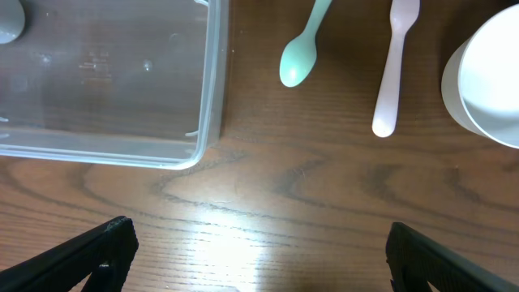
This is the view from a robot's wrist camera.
Any white bowl in view?
Answer:
Yes.
Is the gripper pointing at the green spoon at (300, 53) tightly enough, meaning within 4 cm?
Answer:
No.
